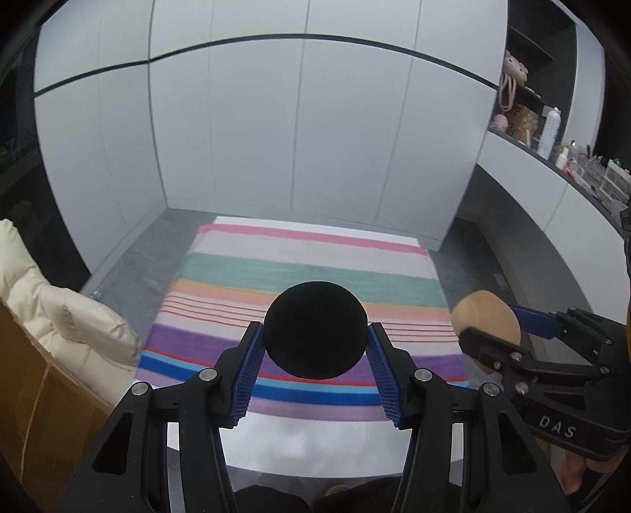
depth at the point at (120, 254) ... 1.063 m
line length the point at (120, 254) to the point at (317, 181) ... 1.199 m
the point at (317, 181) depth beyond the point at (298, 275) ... 0.714 m
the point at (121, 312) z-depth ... 0.838 m
